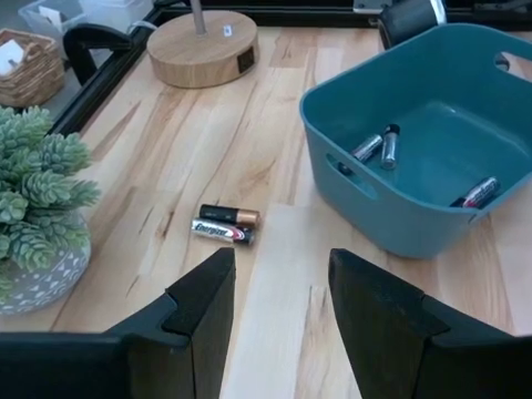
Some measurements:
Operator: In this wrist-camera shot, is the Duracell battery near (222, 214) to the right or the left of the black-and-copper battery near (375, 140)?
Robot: Left.
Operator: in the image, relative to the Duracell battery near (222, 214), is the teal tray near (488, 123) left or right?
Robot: Right.
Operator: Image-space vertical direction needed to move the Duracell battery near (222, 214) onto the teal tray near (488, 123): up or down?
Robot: Up.
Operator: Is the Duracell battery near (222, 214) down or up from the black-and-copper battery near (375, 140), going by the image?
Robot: Down.
